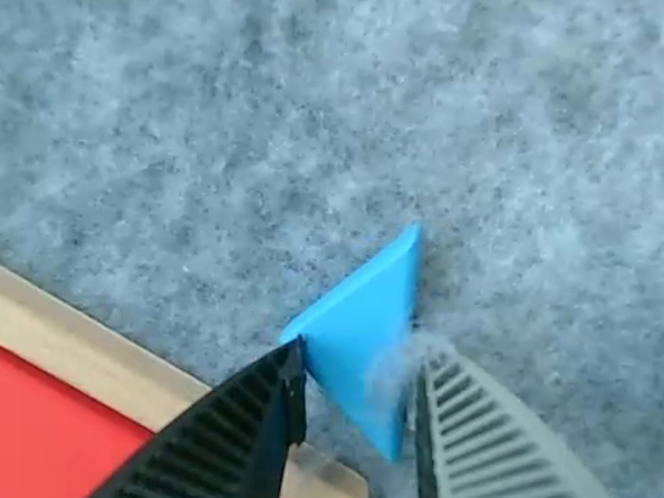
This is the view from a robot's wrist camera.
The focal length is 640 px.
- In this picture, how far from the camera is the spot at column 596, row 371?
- roughly 4.8 in
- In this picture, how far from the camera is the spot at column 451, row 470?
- roughly 3.5 in
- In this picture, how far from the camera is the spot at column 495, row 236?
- roughly 4.5 in
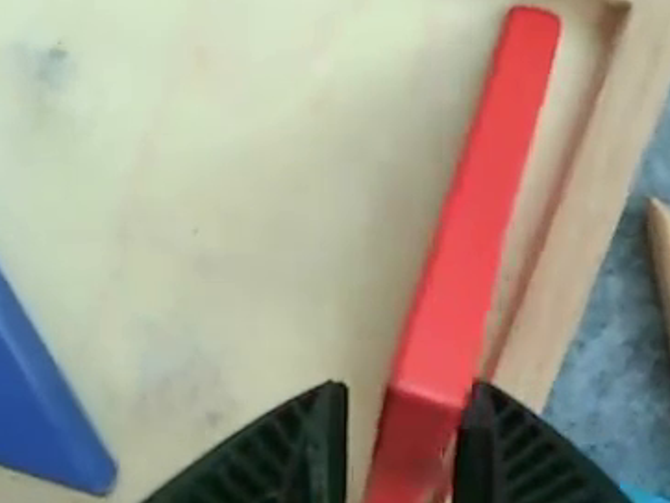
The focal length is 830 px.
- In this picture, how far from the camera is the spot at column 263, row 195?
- roughly 5.3 in
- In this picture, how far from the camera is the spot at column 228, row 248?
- roughly 5.4 in
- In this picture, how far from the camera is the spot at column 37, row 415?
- roughly 5.4 in
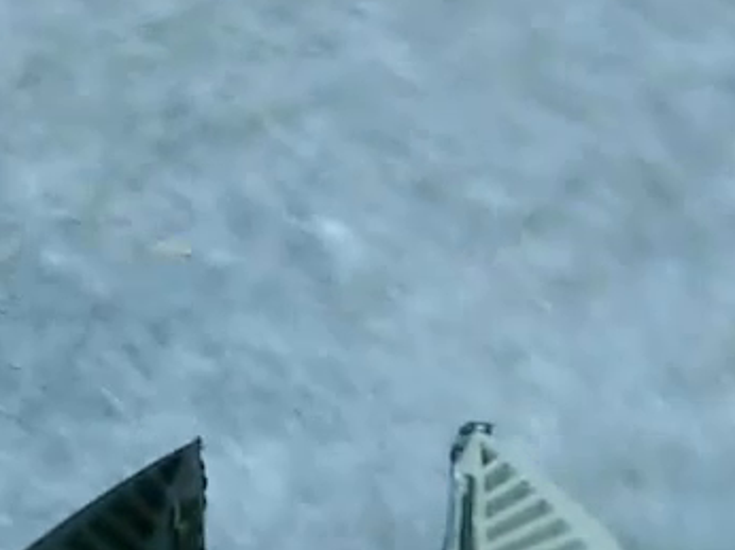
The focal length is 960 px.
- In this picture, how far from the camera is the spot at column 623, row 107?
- roughly 5.5 in
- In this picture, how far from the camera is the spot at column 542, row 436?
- roughly 6.1 in
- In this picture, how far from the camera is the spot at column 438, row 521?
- roughly 6.3 in
